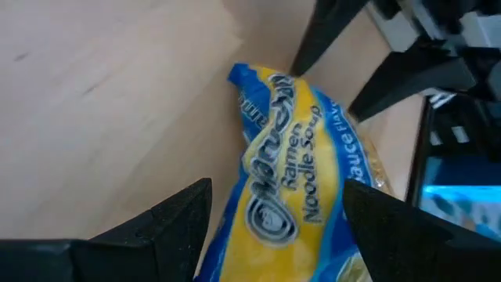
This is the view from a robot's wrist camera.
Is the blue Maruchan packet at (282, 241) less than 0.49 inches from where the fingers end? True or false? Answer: False.
